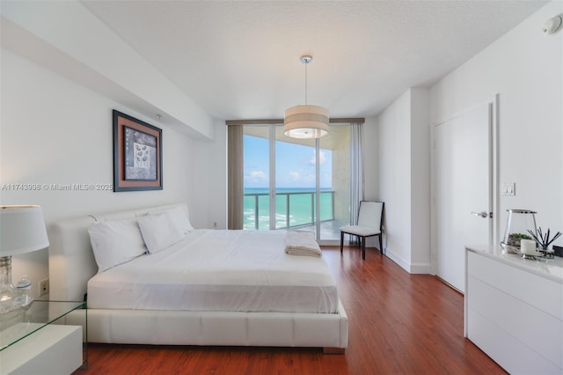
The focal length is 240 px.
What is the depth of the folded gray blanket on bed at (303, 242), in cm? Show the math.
Endpoints: (284, 247), (320, 247)
Actual span ≈ 35.7 cm
Span in pixels = 320 − 284 = 36 px
Distance from the camera = focal length × actual span ÷ span in pixels = 240 × 35.7 ÷ 36 = 238.0 cm
